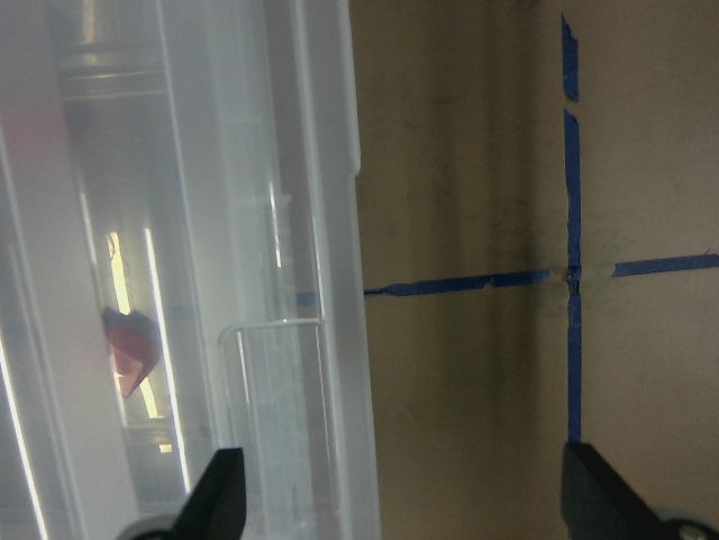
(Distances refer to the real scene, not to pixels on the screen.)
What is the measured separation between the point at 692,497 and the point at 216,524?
1.440 ft

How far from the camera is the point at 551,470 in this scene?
1.343 ft

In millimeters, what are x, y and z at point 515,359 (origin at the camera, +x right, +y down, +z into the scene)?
(111, 70, 389)

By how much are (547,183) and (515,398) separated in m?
0.16

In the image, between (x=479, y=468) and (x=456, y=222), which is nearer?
(x=456, y=222)

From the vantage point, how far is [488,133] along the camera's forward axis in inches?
13.93

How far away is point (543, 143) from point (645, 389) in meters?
0.20

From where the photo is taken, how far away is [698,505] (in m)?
0.42

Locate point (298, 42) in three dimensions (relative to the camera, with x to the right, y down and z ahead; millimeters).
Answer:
(-24, -79, 183)

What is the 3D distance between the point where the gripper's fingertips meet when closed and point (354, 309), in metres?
0.05

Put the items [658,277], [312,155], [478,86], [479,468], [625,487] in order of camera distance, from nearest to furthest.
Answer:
[625,487] → [312,155] → [478,86] → [658,277] → [479,468]

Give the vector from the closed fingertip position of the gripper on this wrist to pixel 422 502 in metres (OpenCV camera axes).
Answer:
(0.035, 0.128, 0.255)

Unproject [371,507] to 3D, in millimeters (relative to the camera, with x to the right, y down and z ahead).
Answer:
(2, 92, 199)

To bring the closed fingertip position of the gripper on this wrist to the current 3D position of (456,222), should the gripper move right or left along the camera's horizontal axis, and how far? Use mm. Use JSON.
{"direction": "right", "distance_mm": 53}

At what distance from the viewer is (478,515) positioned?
1.370 feet

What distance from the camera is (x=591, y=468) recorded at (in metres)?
0.13

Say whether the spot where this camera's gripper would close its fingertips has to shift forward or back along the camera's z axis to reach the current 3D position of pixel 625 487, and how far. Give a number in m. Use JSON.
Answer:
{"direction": "back", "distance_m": 0.039}

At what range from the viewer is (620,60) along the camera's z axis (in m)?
0.34

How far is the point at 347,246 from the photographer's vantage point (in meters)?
0.18

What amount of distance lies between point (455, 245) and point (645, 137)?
0.15m

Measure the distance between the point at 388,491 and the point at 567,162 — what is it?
0.930 feet

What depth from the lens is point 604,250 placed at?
0.37 meters

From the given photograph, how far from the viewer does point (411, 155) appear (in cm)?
35.7

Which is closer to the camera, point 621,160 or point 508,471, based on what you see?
point 621,160

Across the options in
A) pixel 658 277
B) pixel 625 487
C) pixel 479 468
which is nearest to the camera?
pixel 625 487

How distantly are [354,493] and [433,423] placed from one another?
0.702ft
